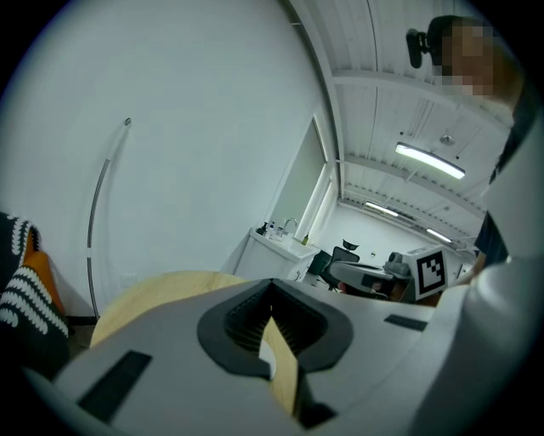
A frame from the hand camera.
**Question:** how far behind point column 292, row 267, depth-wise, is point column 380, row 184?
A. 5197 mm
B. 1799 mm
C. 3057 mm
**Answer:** B.

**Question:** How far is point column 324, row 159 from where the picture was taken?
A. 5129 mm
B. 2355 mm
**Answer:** B.

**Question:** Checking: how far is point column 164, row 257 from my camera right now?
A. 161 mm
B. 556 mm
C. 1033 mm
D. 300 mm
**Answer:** B.

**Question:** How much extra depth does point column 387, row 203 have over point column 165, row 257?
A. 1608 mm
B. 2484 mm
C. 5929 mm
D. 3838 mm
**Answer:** B.

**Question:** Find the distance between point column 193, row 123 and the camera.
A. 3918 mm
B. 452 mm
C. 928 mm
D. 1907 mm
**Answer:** B.

